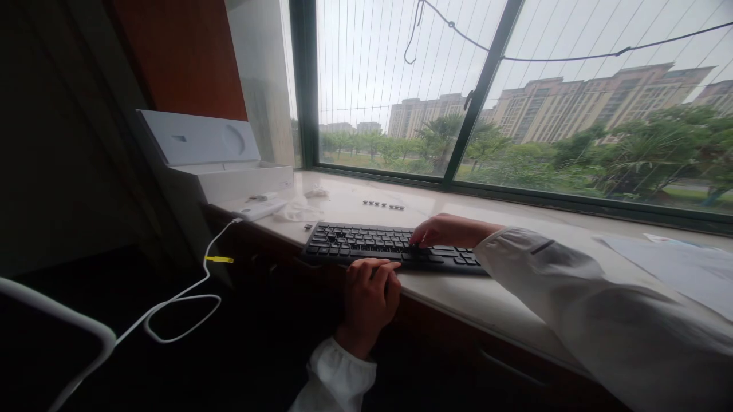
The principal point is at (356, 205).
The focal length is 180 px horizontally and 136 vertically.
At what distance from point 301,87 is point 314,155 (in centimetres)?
49.9

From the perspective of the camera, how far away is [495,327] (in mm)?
220

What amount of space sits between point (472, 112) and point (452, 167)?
0.279 metres

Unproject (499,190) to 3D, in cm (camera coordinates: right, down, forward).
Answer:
(60.7, -8.4, 75.5)

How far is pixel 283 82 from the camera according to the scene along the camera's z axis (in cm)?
173.2

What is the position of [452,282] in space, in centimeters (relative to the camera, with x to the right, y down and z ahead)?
(15.5, 16.5, 28.8)

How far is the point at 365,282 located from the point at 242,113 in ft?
3.251

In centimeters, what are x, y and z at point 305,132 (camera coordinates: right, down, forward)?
(-34.2, -63.9, 118.3)

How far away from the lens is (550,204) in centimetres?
72.7

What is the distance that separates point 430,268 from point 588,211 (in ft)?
2.741

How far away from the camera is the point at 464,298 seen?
0.834ft

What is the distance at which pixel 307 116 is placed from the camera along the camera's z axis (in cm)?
111.0

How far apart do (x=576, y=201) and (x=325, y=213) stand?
93.0 cm

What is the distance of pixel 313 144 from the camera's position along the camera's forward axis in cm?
123.1

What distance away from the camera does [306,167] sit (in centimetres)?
132.3

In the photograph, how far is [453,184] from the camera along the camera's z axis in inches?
33.63

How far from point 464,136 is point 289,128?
187.7cm

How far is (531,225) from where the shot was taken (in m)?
0.590
